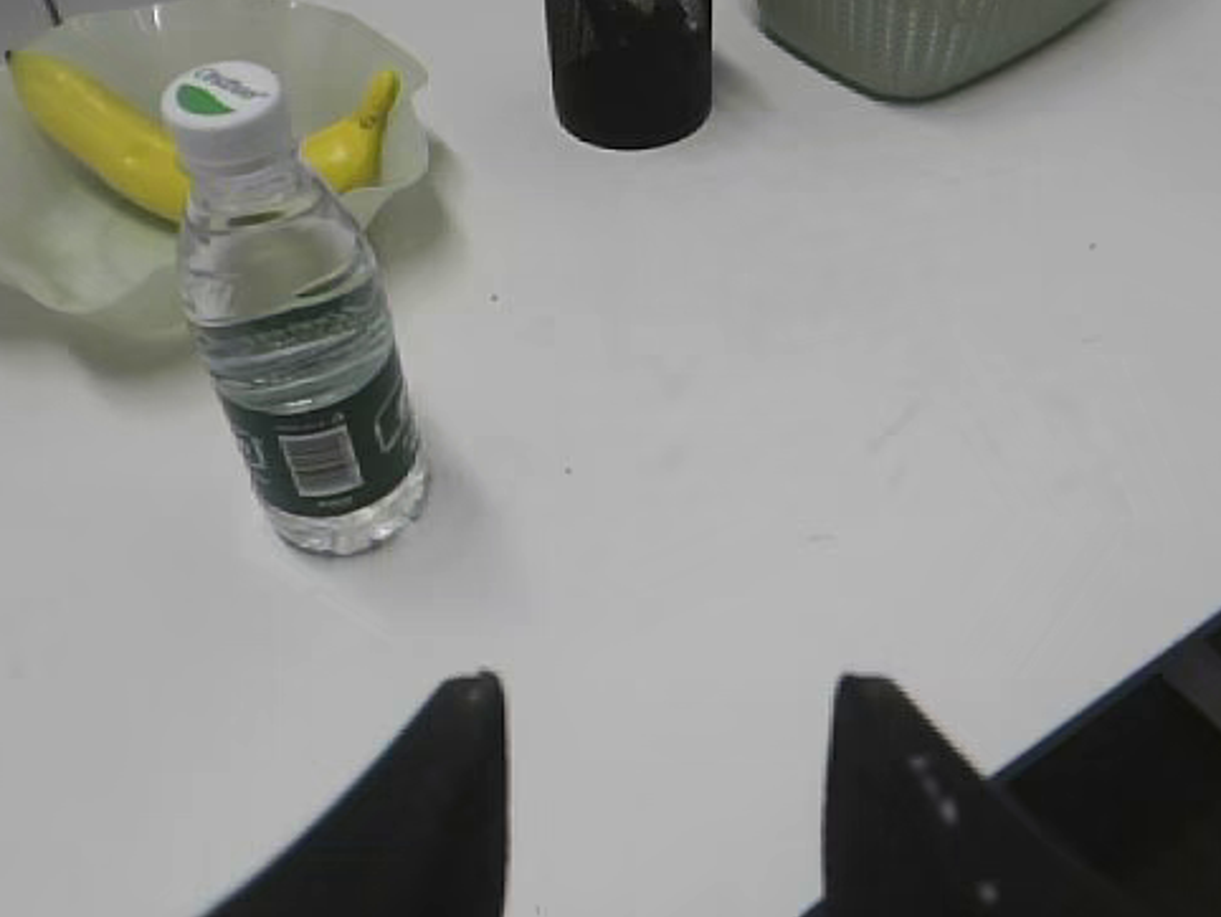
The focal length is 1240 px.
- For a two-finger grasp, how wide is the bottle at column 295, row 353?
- roughly 5.5 cm
